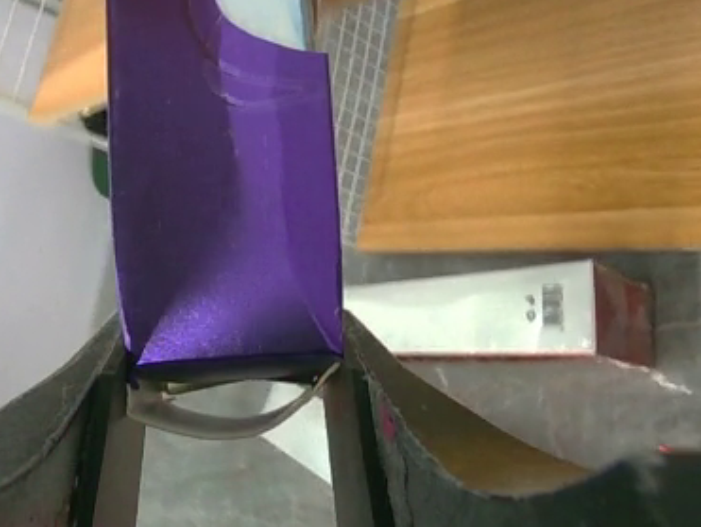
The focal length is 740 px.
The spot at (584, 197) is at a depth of 39 cm.
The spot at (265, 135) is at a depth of 12 cm.
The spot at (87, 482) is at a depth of 8 cm.
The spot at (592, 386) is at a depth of 38 cm.
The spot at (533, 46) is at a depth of 44 cm.
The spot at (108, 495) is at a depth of 9 cm.
